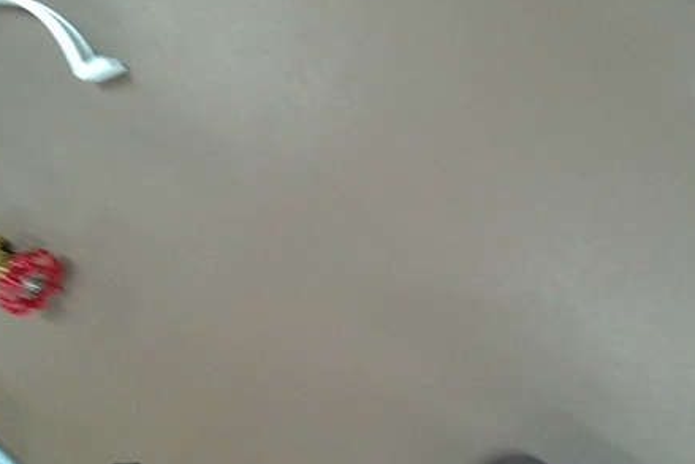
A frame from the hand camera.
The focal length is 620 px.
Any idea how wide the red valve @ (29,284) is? 39 millimetres
